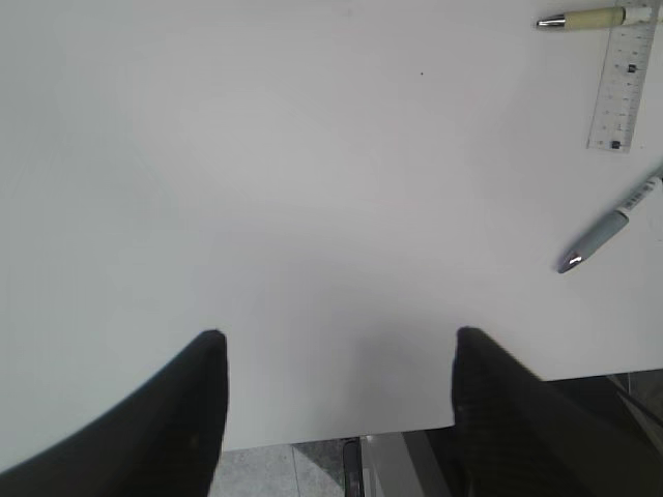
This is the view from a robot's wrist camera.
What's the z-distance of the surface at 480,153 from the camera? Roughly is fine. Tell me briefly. That's 35 cm.
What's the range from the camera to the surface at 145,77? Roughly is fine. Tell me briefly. It's about 34 cm away.
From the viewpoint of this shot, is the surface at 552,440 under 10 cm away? yes
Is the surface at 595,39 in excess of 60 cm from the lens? no
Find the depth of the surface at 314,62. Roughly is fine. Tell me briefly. Looks like 34 cm.
